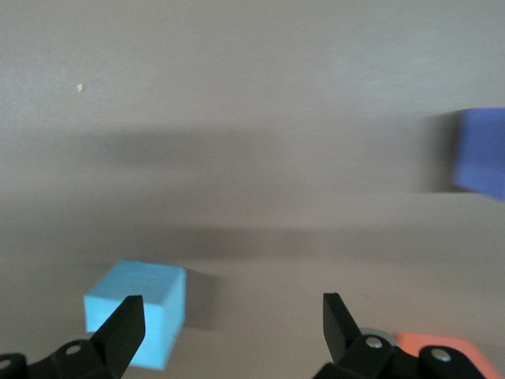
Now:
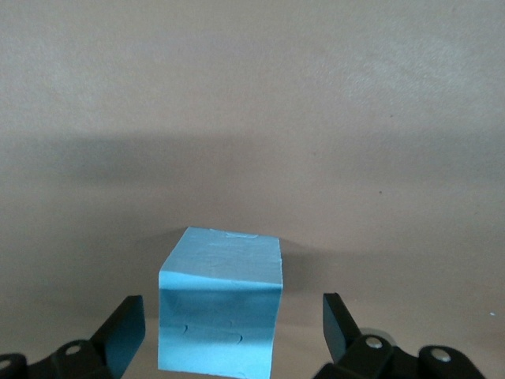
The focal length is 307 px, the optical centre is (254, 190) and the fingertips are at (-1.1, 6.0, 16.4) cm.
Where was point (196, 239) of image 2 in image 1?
[122, 270]
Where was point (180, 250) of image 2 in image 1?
[106, 280]
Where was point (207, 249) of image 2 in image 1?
[125, 278]
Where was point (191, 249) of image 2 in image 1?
[114, 279]
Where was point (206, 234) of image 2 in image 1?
[132, 265]
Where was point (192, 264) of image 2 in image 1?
[110, 291]
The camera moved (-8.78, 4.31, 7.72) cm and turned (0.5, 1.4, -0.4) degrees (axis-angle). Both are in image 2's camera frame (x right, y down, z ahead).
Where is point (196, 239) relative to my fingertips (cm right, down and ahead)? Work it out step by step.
Same point in image 1: (122, 270)
Lens distortion: small
Without the rotation = (122, 270) rotated by (-0.5, -1.4, 0.4) degrees = (112, 273)
Shift in x = 112 - 196 = -84 px
Pixels from centre = 112 - 254 = -142 px
Depth = (focal length * move right - pixels from centre * move ahead) / shift = (307 * (-8.78) - (-142) * 7.72) / (-84) = (-2695.46 - (-1096.24)) / (-84) = -1599.22 / (-84) = 19.0 cm
Right of the camera = (x - centre x) * depth / focal length = (196 - 254) * 19.0 / 307 = -3.6 cm
Down from the camera = (y - centre y) * depth / focal length = (239 - 190) * 19.0 / 307 = 3.0 cm
Offset = (right, down, depth) - fingertips = (-3.6, 3.0, 19.0) - (-1.1, 6.0, 16.4) = (-2.5, -3.0, 2.6) cm
Is that point where the fingertips would close? no
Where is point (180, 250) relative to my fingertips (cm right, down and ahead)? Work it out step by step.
Same point in image 1: (106, 280)
Lens distortion: small
Without the rotation = (106, 280) rotated by (-0.5, -1.4, 0.4) degrees = (96, 283)
Shift in x = 96 - 180 = -84 px
Pixels from centre = 96 - 254 = -158 px
Depth = (focal length * move right - pixels from centre * move ahead) / shift = (307 * (-8.78) - (-158) * 7.72) / (-84) = (-2695.46 - (-1219.76)) / (-84) = -1475.7 / (-84) = 17.6 cm
Right of the camera = (x - centre x) * depth / focal length = (180 - 254) * 17.6 / 307 = -4.2 cm
Down from the camera = (y - centre y) * depth / focal length = (250 - 190) * 17.6 / 307 = 3.4 cm
Offset = (right, down, depth) - fingertips = (-4.2, 3.4, 17.6) - (-1.1, 6.0, 16.4) = (-3.1, -2.6, 1.2) cm
Is that point where the fingertips would close? no
